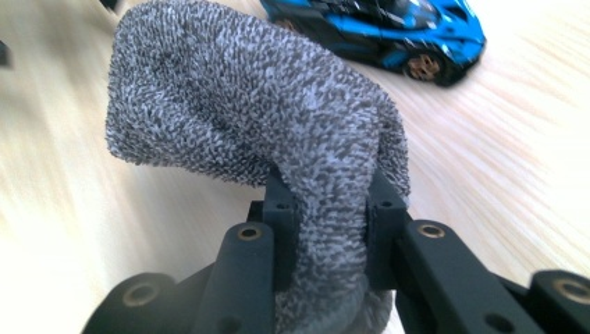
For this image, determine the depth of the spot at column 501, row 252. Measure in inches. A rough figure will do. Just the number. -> 5
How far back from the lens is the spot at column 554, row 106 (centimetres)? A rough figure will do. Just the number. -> 18
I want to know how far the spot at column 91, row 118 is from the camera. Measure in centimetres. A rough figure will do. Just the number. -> 18
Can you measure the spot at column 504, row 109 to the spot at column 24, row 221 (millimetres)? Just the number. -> 271
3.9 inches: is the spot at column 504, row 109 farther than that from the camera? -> yes
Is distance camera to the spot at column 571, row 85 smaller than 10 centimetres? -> no
